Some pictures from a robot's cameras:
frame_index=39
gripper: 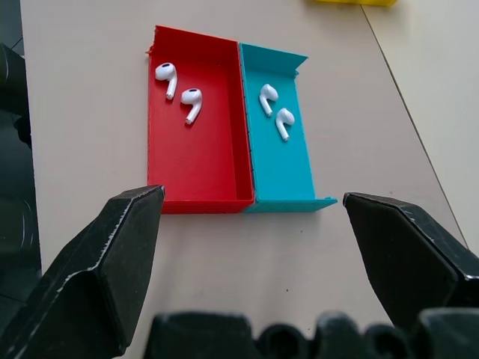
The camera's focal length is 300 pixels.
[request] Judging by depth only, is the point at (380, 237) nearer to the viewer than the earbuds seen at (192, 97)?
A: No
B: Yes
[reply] B
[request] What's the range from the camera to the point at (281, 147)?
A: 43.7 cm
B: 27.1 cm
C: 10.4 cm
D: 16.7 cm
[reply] B
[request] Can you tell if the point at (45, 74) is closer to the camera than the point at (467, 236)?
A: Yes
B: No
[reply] A
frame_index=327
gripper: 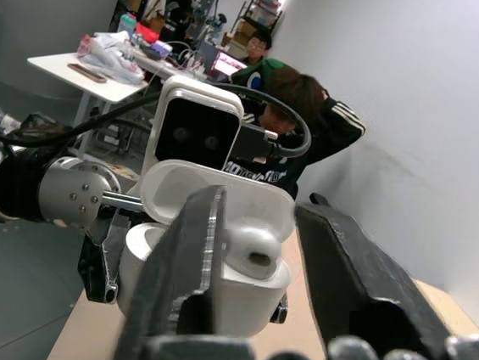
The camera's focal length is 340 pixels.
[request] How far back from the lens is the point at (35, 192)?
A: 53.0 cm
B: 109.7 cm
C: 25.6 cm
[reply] C
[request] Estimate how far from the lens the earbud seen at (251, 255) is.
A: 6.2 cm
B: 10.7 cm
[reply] B
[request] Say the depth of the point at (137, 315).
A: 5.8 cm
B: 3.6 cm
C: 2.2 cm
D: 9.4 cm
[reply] A
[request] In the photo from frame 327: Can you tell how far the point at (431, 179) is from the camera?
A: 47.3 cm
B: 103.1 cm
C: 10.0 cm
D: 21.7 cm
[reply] B
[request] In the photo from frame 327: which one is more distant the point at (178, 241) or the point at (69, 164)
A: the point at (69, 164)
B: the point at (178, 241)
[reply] A
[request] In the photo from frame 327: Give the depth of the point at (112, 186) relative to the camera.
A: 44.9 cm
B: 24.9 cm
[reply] B
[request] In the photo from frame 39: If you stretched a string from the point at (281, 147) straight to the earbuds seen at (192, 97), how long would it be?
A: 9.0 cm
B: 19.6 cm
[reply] A
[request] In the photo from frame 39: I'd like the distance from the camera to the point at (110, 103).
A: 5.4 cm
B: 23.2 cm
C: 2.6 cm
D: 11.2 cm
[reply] B
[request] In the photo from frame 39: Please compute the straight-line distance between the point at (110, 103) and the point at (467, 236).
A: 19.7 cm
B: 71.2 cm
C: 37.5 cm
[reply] C
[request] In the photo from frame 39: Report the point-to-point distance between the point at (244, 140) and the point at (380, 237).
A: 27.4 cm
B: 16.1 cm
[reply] B
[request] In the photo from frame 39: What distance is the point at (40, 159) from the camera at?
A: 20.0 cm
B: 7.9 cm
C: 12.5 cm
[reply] A
